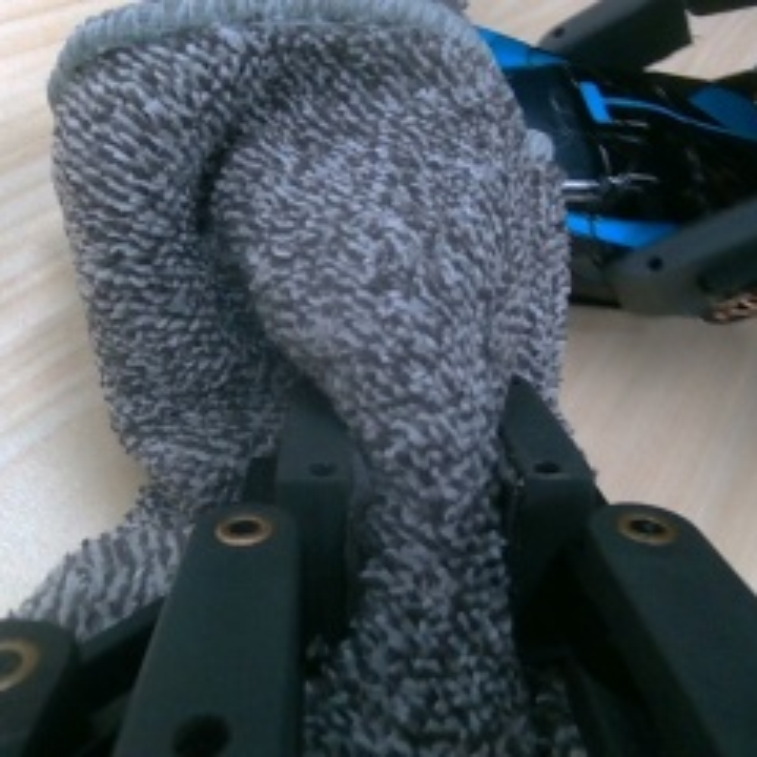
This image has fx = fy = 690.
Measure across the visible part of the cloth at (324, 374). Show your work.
Actual size ≈ 6.8 cm
Endpoints: (98, 358), (558, 391)
Size in pixels = √((558 − 98)² + (391 − 358)²) = 461 px
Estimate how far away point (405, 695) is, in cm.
7.3
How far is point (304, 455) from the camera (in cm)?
7.8
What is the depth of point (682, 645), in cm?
5.3
